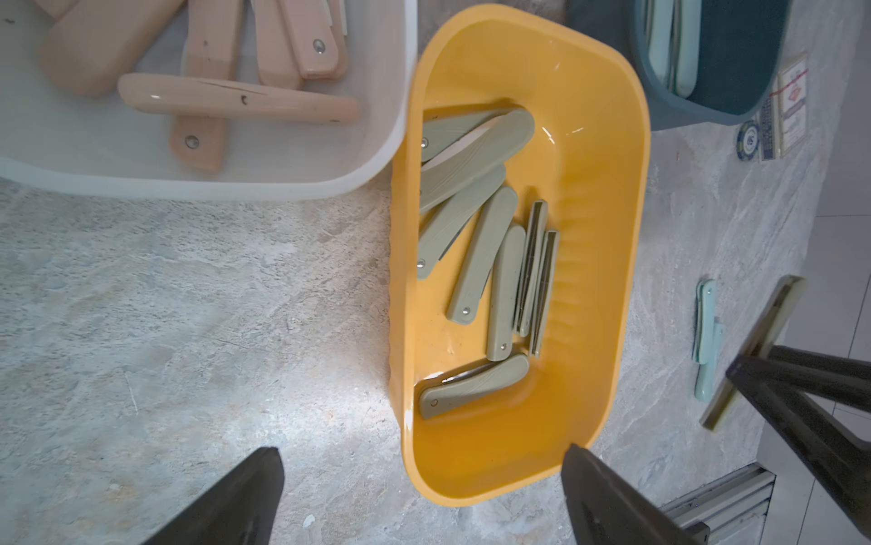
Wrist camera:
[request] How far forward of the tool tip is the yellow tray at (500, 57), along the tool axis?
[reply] 141 mm
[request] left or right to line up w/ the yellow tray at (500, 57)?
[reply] Right
